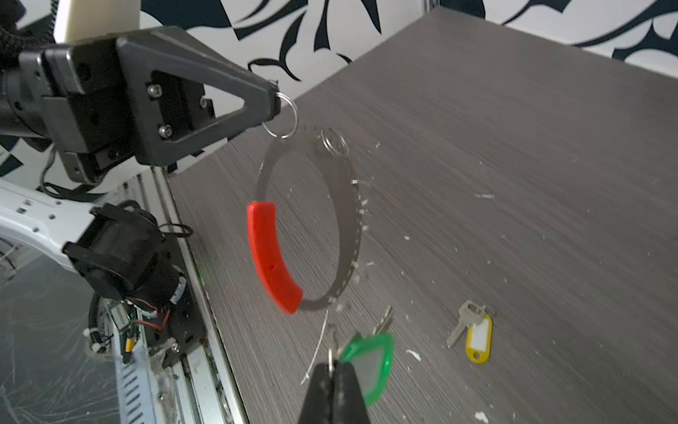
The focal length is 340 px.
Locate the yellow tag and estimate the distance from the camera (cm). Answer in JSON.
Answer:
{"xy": [479, 337], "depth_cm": 36.4}

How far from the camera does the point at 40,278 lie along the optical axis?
579mm

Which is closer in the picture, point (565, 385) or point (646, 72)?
point (565, 385)

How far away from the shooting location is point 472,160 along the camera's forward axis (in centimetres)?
50.1

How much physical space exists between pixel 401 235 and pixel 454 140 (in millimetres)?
179

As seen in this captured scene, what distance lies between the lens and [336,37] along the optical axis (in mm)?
764

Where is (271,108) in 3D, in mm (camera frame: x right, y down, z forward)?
(-37, -52, 180)

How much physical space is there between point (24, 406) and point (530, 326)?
2.005ft

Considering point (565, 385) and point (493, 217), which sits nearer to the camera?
point (565, 385)

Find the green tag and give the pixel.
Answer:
[372,363]

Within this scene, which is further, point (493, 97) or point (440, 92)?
point (440, 92)

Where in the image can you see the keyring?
(272,255)

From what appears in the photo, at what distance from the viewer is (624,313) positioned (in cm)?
34.7

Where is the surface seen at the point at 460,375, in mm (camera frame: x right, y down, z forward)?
(118, 148, 352)

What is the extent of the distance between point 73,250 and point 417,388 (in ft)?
1.256

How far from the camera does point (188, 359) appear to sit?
43.2 cm

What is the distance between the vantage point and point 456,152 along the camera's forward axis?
1.696 feet

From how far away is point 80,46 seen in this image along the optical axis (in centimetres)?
15.0

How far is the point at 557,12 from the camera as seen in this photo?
0.609m

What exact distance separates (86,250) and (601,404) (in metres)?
0.515
